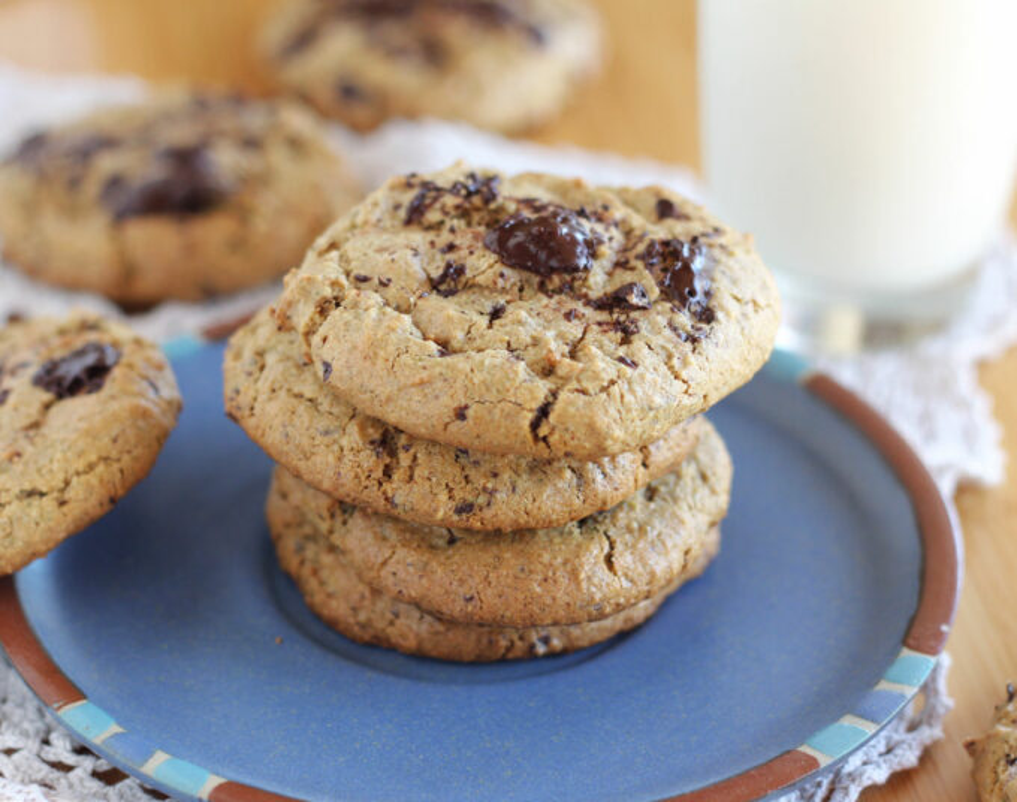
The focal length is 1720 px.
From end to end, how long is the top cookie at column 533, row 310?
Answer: 3.0 inches.
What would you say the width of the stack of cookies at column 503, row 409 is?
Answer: Roughly 3.4 inches.
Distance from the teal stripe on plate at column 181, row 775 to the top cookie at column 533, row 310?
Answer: Somewhere around 3.4 inches.
